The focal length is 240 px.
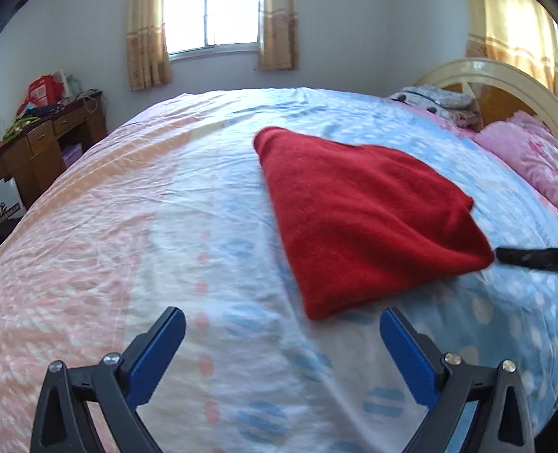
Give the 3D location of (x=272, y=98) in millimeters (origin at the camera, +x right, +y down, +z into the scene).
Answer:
(-27, -524, 852)

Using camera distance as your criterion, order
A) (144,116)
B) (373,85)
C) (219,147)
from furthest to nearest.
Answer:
(373,85) > (144,116) > (219,147)

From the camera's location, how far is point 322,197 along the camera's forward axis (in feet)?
0.591

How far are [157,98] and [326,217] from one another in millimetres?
2237

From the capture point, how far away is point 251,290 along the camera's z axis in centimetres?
17.2

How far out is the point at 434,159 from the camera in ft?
1.371

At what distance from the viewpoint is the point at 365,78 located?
1.847 metres

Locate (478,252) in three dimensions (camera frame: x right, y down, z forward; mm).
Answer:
(187, 21, 158)

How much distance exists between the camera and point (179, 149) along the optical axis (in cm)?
39.6

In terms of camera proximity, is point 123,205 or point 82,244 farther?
point 123,205

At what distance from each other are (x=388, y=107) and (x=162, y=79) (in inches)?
70.62

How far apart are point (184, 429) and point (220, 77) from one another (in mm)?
2243

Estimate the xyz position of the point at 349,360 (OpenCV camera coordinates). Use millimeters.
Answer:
(48, 89, 132)

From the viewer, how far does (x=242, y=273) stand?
18.9cm

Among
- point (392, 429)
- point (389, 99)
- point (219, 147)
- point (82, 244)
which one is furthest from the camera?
point (389, 99)

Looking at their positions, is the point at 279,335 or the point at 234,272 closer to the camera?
the point at 279,335

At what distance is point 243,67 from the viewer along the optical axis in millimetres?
1713

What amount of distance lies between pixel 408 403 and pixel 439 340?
0.059 meters

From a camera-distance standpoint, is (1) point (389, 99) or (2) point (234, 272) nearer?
(2) point (234, 272)

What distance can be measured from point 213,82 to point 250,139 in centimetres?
180.4

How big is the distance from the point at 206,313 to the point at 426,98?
1611 millimetres

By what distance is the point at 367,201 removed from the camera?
0.181m

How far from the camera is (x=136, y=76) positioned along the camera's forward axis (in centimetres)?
143.3
